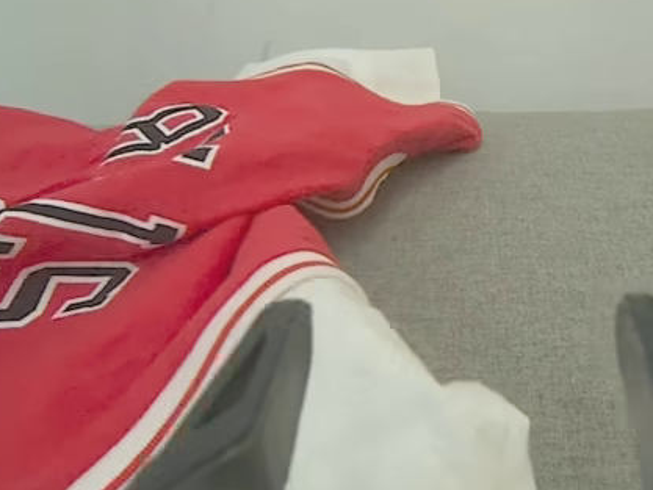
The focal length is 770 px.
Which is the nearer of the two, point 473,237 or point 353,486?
point 353,486

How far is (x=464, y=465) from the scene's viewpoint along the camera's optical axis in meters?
0.163

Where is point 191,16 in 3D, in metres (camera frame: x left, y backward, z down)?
(0.097, -0.628, -0.171)

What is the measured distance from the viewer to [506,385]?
0.236 meters

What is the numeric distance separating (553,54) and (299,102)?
32.7 centimetres

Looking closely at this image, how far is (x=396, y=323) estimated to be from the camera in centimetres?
27.1

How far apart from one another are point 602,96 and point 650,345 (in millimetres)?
553

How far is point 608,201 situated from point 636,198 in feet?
0.045

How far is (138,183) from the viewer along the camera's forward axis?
27.3 centimetres

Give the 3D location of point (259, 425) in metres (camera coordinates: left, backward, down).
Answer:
(0.007, -0.089, 0.020)

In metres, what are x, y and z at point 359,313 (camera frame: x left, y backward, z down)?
(-0.008, -0.196, 0.017)

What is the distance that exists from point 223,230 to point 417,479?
12.8 cm

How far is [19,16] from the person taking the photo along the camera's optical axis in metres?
0.647

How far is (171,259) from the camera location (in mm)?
268

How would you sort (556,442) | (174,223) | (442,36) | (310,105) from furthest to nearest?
1. (442,36)
2. (310,105)
3. (174,223)
4. (556,442)

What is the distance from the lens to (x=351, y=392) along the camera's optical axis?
0.182m

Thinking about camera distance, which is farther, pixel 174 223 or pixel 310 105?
pixel 310 105

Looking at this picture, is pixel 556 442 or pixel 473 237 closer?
pixel 556 442

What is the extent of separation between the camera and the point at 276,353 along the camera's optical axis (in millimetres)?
101

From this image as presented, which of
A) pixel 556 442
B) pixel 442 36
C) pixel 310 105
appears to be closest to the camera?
pixel 556 442

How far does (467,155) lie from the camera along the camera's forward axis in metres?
0.393

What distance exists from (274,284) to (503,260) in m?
0.120
